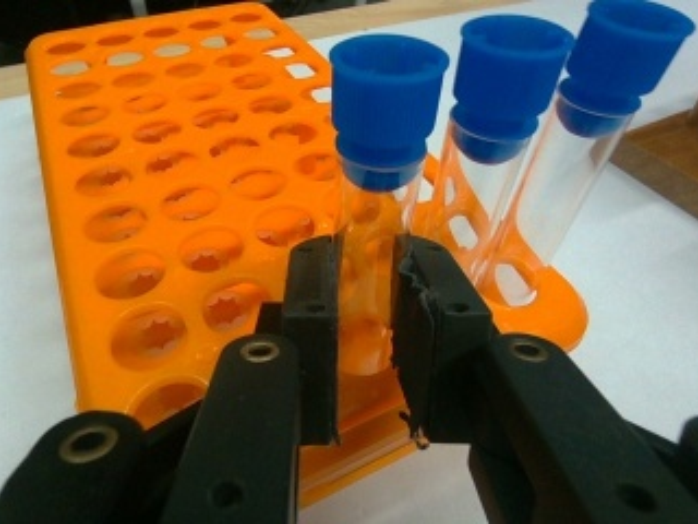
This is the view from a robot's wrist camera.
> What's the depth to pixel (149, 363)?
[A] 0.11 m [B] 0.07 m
A
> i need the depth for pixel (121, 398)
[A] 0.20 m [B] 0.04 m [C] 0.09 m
C
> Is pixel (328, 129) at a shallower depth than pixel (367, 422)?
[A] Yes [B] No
B
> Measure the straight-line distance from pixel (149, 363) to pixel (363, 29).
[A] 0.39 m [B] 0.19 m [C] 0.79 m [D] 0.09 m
A
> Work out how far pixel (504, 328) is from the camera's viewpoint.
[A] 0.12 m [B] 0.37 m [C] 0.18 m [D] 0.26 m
A
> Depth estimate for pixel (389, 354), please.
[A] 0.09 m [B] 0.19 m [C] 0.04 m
A
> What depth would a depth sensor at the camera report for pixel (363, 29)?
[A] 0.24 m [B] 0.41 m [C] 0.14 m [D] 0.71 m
B
